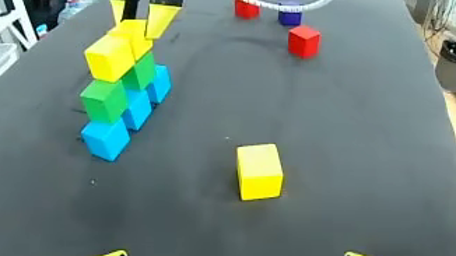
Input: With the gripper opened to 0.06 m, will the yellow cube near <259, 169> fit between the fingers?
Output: yep
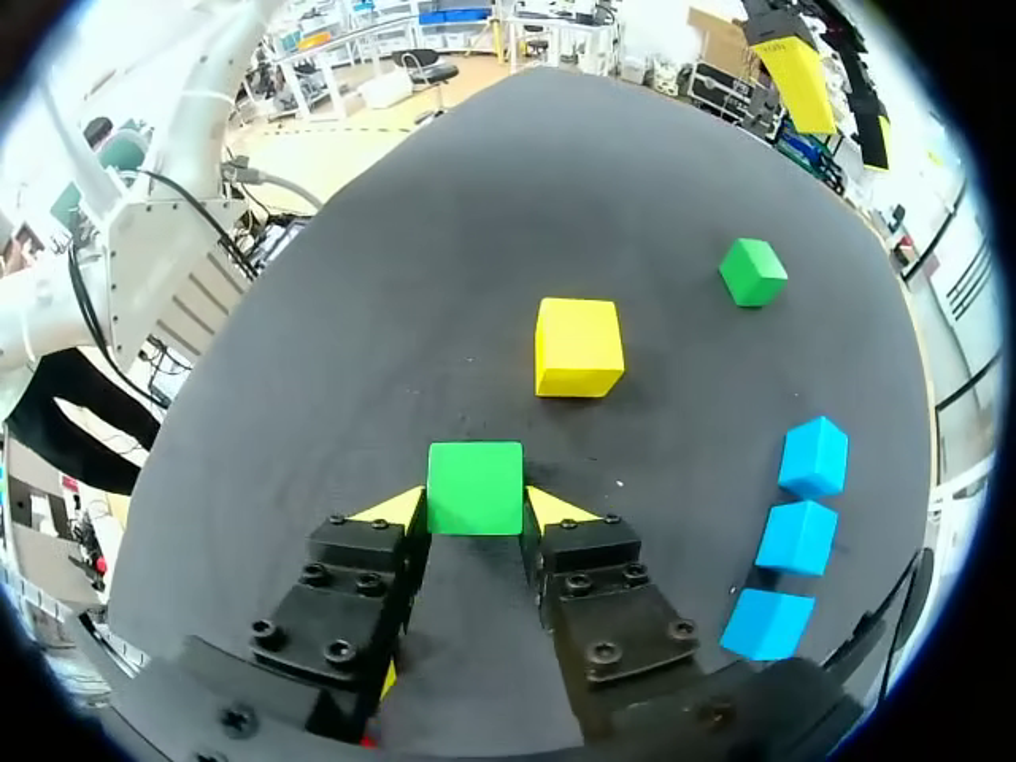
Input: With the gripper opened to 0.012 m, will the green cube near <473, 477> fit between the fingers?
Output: nope
